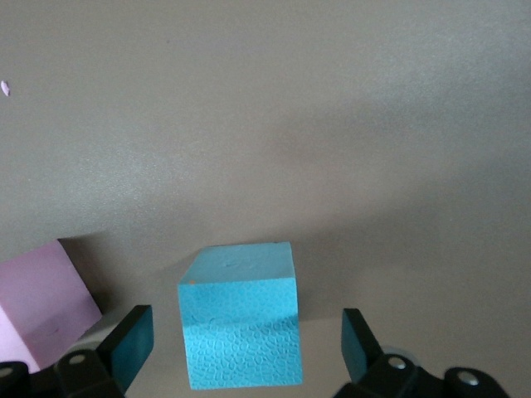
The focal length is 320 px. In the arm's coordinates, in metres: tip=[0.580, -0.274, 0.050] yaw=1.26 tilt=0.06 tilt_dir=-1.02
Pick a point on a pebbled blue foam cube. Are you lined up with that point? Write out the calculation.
Pebbled blue foam cube: pixel (236, 289)
Where the gripper would land: (247, 324)
Error right in the image: about -0.004 m
Error up in the image: about 0.020 m
Image right, in the arm's axes = (cos(yaw), sin(yaw)) = (cos(1.26), sin(1.26)) = (0.306, 0.952)
Image up, in the arm's axes = (-sin(yaw), cos(yaw)) = (-0.952, 0.306)
Move = error right * image right + error up * image up = -0.004 * (0.306, 0.952) + 0.020 * (-0.952, 0.306) = (-0.020, 0.002) m
Goal = tip + move = (0.580, -0.274) + (-0.020, 0.002) = (0.560, -0.272) m
Length of the move = sqrt((-0.020)^2 + 0.002^2) = 0.02010 m
Lined up (within 0.02 m)? 0.02010 >= 0.02, so no
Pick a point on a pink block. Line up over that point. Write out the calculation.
Pink block: pixel (48, 308)
Where the gripper would land: (247, 324)
Error right in the image: about -0.123 m
Error up in the image: about -0.003 m
Image right, in the arm's axes = (cos(yaw), sin(yaw)) = (cos(1.26), sin(1.26)) = (0.306, 0.952)
Image up, in the arm's axes = (-sin(yaw), cos(yaw)) = (-0.952, 0.306)
Move = error right * image right + error up * image up = -0.123 * (0.306, 0.952) + (-0.003) * (-0.952, 0.306) = (-0.035, -0.118) m
Goal = tip + move = (0.580, -0.274) + (-0.035, -0.118) = (0.545, -0.392) m
Length of the move = sqrt((-0.035)^2 + (-0.118)^2) = 0.123 m
Lined up before the move (within 0.02 m)? 0.123 >= 0.02, so no
